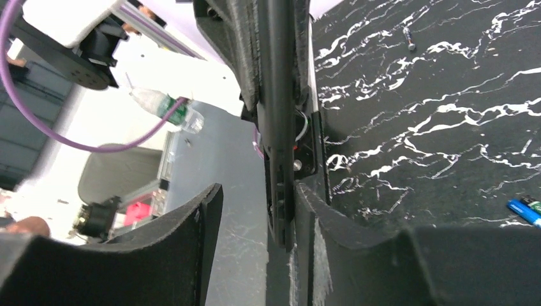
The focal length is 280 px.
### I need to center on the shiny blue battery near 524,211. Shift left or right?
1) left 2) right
2) right

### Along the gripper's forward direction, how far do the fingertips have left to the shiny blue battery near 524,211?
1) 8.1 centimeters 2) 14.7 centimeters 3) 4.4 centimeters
3) 4.4 centimeters

